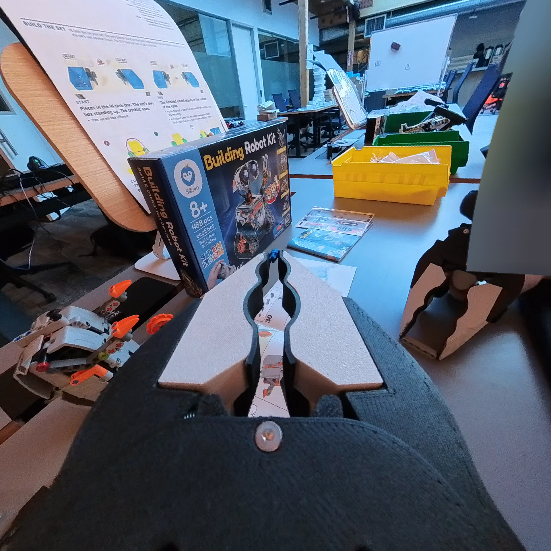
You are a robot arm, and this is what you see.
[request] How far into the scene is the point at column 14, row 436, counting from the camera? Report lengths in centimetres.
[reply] 25.3 centimetres
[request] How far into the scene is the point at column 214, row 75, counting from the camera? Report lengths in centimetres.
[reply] 490.5 centimetres
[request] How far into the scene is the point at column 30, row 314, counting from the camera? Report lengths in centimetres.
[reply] 151.5 centimetres
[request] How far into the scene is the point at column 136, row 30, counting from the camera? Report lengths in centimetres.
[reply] 36.3 centimetres
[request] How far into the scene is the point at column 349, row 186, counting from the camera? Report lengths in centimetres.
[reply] 67.2 centimetres
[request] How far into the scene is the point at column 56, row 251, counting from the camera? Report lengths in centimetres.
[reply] 225.9 centimetres
